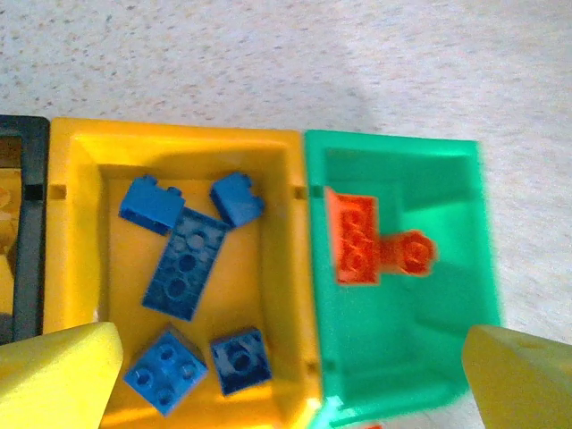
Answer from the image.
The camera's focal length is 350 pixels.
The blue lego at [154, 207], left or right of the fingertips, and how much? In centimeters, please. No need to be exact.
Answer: Should be 8 cm to the left.
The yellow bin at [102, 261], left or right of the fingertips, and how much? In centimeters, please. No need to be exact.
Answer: Should be 11 cm to the left.
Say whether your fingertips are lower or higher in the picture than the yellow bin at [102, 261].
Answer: The fingertips are lower in the picture.
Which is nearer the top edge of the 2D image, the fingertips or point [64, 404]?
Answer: The fingertips are nearer the top of the 2D image than point [64, 404].
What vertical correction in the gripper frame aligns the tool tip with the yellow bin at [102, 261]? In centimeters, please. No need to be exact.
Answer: Go 4 cm down.
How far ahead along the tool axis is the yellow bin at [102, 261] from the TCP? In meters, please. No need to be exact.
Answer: Around 0.09 m to go.
